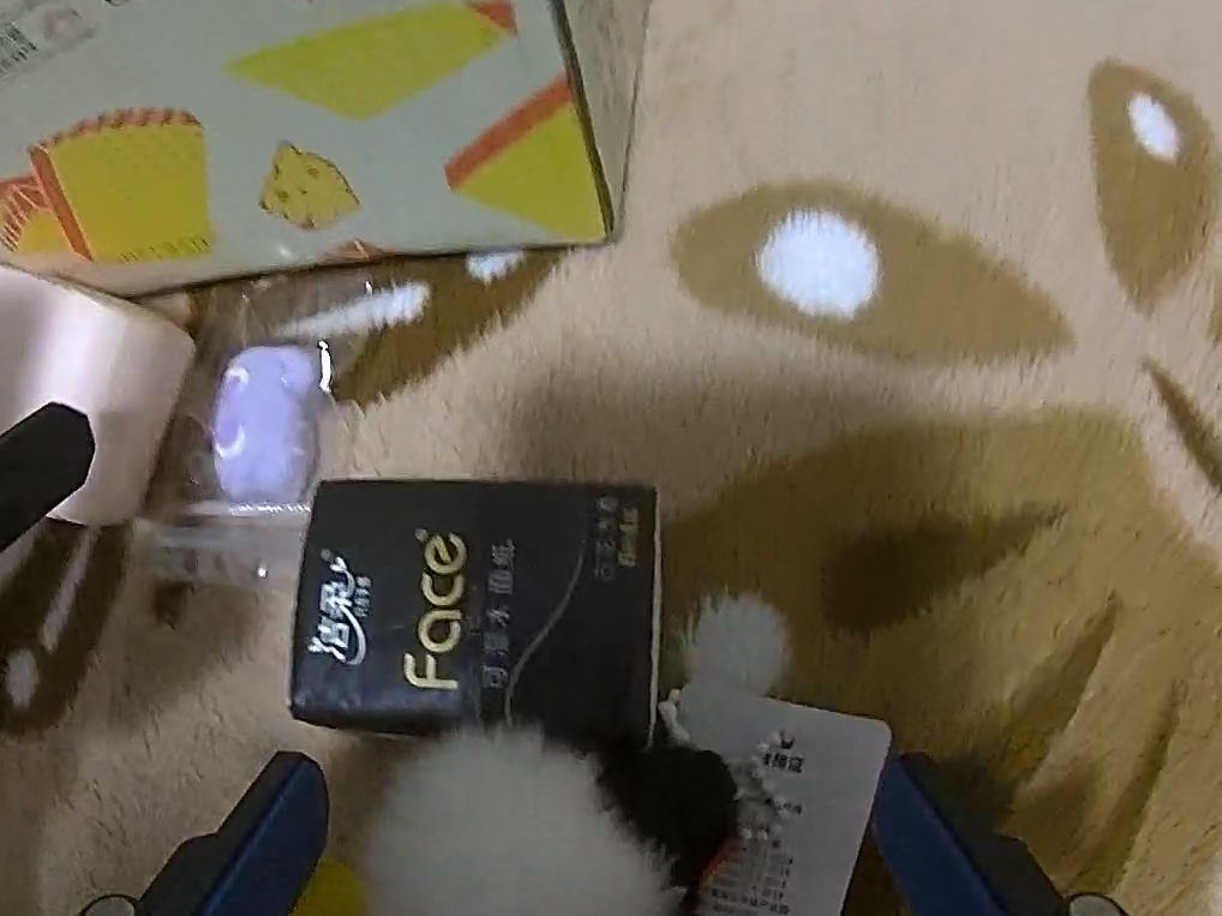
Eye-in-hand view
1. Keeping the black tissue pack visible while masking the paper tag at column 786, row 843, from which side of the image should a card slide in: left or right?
right
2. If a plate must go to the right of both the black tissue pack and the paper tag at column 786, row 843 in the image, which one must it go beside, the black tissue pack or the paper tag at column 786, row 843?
the paper tag
